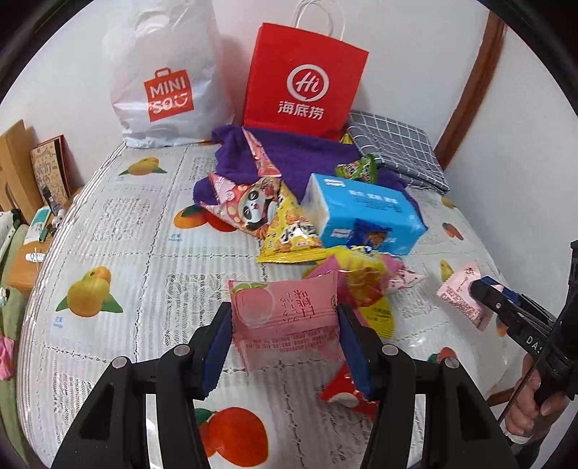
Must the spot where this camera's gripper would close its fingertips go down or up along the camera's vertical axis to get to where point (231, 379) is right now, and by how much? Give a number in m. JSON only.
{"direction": "down", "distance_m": 0.067}

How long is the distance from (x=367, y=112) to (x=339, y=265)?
56.7 cm

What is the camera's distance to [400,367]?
0.061m

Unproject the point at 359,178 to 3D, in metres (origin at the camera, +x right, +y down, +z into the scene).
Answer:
(0.136, -0.133, 0.377)

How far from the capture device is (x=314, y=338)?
0.354ft

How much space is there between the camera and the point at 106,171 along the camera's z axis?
0.283 meters

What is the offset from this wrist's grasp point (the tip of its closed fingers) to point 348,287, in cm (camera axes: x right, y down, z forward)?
(5.4, -0.4, 5.1)

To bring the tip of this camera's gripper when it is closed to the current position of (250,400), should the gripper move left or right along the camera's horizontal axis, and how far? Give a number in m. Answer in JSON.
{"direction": "left", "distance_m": 0.027}

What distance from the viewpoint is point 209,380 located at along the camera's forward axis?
67mm

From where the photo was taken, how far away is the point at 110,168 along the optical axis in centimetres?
29.1

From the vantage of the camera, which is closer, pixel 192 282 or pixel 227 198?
pixel 192 282

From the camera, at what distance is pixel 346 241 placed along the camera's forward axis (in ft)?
0.832

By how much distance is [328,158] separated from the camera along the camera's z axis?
1.462 feet

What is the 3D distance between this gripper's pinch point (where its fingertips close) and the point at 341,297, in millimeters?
71

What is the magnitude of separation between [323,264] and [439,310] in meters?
0.193

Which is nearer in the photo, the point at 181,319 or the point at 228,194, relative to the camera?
the point at 181,319

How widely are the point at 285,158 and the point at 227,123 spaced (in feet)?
0.491

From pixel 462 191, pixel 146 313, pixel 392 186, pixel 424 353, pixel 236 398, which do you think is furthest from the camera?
pixel 462 191

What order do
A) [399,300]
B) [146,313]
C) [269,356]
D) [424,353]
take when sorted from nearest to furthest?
[269,356] → [146,313] → [424,353] → [399,300]

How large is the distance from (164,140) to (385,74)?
58.7 centimetres

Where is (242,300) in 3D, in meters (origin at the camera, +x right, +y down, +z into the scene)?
(-0.021, 0.025, 0.107)

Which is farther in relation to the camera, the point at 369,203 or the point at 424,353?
the point at 369,203

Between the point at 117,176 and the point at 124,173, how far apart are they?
0.046ft

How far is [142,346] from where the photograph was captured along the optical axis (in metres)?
0.147

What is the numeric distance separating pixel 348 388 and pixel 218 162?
334 millimetres

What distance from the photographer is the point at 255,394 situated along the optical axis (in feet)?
0.482

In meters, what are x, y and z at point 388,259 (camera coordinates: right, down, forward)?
(0.101, 0.008, 0.200)
